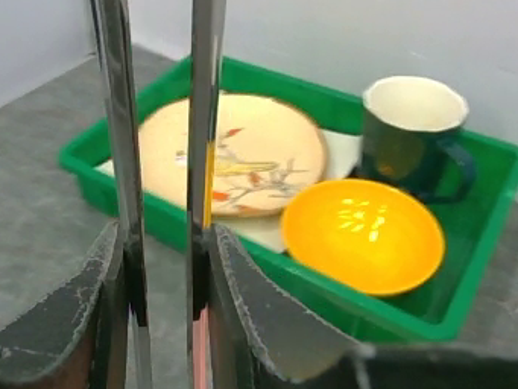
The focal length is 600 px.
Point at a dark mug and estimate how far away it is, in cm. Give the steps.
Location: (415, 114)
Edges: (415, 197), (424, 78)
Size in the image = sqrt((424 - 415)**2 + (197 - 78)**2) = 119 px
Real size ~ 10.6 cm
Depth = focal length * real size / size in the image = 600 * 10.6 / 119 = 53.4 cm
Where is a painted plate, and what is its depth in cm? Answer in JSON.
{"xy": [269, 148], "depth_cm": 61.5}
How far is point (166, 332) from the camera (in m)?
0.48
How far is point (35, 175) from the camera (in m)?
0.64
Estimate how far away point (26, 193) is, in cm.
61.6
